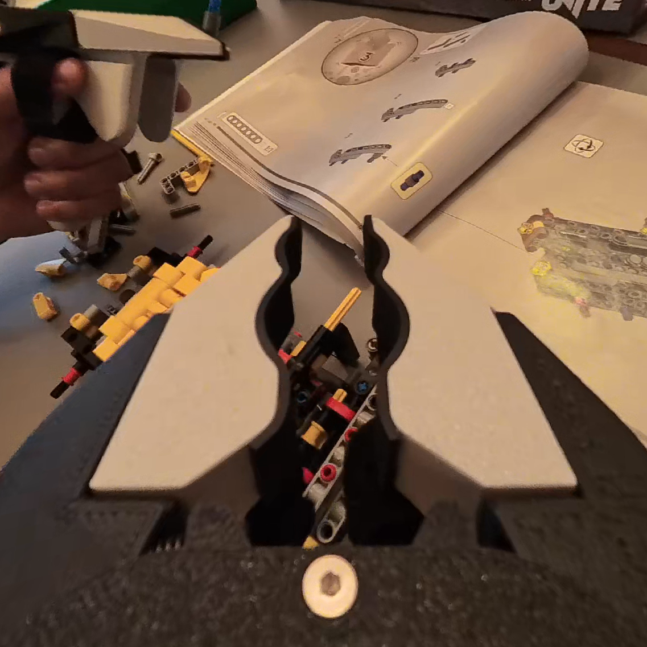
From where this photo was taken, how far away is the open manual at x=384, y=108?
11 inches
Judging from the image, how far is the open manual at x=384, y=108 from the surface at x=169, y=56?
6 inches
how far is it the surface at x=308, y=91 to the surface at x=60, y=310
10 inches
Is it the case that the surface at x=519, y=140 is closer to the camera than the surface at x=420, y=23? True or false?
true
How much larger is the depth of the surface at x=60, y=310 than that of the surface at x=169, y=56?
4 inches
Say the depth of the surface at x=305, y=536.
7 inches
